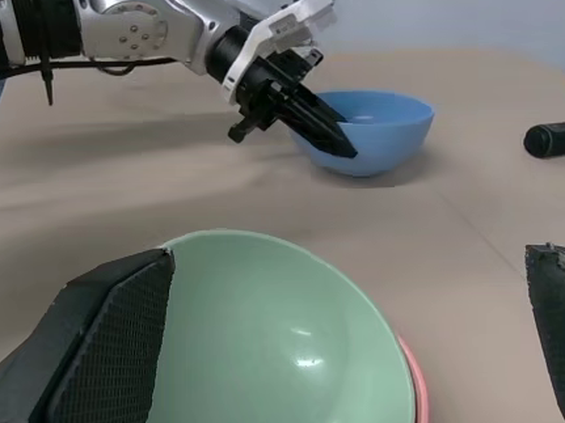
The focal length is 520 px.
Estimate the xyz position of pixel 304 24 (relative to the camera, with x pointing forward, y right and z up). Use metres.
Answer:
(0.392, 0.017, 0.143)

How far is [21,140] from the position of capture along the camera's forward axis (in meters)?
0.478

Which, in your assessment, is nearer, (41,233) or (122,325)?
(122,325)

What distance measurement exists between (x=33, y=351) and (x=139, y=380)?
0.073ft

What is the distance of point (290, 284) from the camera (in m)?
0.264

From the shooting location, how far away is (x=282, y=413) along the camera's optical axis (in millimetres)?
244

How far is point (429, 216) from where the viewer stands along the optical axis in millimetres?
424

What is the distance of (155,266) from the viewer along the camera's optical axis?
92mm

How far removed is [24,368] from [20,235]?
34.3 cm

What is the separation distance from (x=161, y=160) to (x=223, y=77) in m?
0.096

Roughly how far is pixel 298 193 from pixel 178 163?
0.363 feet

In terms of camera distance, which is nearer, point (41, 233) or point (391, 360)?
point (391, 360)

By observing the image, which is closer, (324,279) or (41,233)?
(324,279)

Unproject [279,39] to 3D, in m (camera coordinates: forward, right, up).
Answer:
(0.399, -0.002, 0.133)

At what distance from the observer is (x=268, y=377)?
0.828 ft

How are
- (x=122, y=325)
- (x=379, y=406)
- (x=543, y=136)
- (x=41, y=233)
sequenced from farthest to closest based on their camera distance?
(x=543, y=136)
(x=41, y=233)
(x=379, y=406)
(x=122, y=325)

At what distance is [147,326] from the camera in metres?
0.087

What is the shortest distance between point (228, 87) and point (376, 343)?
0.244 m

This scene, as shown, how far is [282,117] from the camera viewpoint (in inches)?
16.26

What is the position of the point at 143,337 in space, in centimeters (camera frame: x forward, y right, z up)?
(8.6, -2.3, -2.1)

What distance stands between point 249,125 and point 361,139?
0.091 metres

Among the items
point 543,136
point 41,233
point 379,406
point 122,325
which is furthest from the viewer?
point 543,136

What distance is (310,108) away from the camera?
41.0 cm
